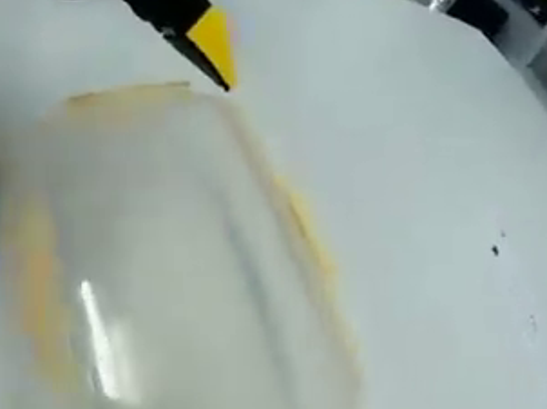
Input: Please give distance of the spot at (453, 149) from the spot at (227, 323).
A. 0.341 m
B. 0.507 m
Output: A
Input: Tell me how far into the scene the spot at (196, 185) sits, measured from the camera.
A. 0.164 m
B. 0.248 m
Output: B
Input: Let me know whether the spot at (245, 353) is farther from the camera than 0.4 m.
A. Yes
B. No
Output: B
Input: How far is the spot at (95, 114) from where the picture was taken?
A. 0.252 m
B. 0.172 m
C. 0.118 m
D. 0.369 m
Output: A
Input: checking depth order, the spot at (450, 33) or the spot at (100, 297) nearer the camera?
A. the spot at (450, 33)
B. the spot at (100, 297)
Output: B
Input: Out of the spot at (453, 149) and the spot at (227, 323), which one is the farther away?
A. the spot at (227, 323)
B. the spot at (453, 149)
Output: B
